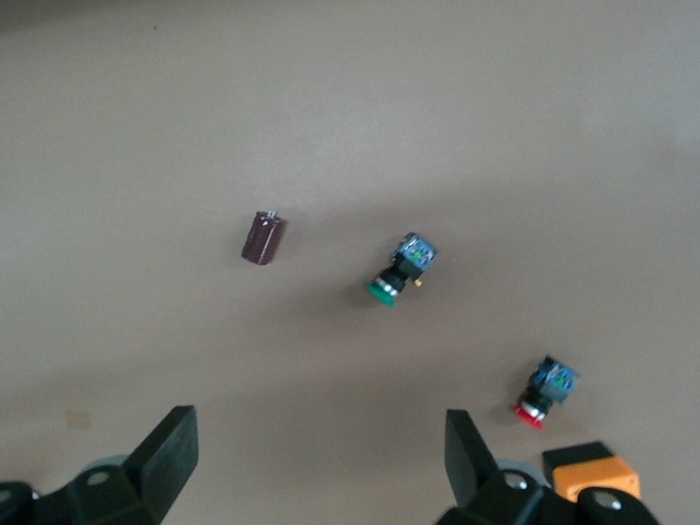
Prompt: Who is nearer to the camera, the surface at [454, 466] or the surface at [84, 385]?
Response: the surface at [454, 466]

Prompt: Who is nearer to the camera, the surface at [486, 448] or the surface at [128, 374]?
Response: the surface at [486, 448]

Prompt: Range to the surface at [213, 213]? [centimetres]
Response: around 45.6 centimeters

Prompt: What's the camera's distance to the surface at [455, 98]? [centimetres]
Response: around 43.9 centimeters

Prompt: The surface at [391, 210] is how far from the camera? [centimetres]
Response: around 45.9 centimeters

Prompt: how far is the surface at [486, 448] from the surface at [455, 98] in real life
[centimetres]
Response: around 39.6 centimeters

